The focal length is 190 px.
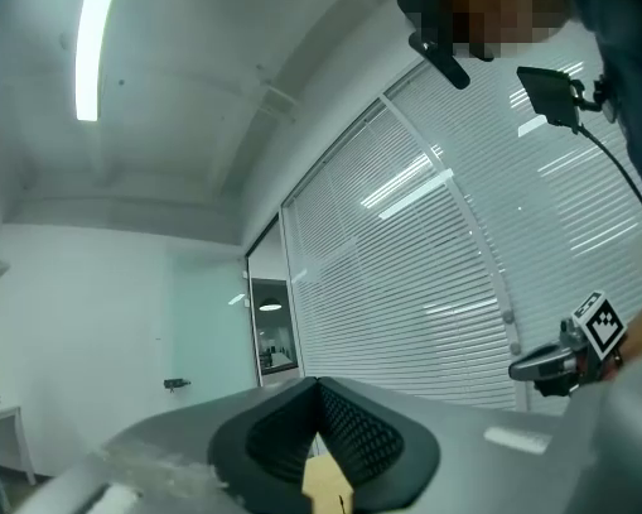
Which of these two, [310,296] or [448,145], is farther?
[310,296]

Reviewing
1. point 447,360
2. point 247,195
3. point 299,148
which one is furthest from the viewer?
point 247,195

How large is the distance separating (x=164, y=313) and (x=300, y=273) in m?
1.345

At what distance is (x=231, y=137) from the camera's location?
1.700 m

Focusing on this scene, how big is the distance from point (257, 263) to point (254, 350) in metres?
1.100

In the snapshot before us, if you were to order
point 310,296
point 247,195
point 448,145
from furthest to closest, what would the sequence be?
1. point 247,195
2. point 310,296
3. point 448,145

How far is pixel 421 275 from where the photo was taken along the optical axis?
68.2 centimetres

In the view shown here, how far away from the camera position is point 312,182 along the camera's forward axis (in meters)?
1.294

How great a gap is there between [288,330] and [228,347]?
94.4 centimetres

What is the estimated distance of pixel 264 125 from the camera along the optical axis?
183.1 centimetres

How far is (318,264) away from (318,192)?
0.478 metres

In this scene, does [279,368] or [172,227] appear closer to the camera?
[172,227]

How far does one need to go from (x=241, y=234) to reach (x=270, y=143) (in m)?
1.101

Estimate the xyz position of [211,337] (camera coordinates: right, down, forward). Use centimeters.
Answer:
(-103.5, 74.8, 151.8)

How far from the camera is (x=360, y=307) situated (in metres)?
0.882

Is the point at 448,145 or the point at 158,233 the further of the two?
the point at 158,233

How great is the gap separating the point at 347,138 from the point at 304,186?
45.0cm

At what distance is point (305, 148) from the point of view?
1329 mm

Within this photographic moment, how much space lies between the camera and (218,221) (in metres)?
2.171

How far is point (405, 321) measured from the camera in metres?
0.705

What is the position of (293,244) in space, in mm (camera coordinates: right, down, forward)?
(-200, -93, 1362)

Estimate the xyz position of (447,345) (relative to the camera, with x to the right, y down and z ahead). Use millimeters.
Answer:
(452, 301, 561)

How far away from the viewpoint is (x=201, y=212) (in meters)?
2.069
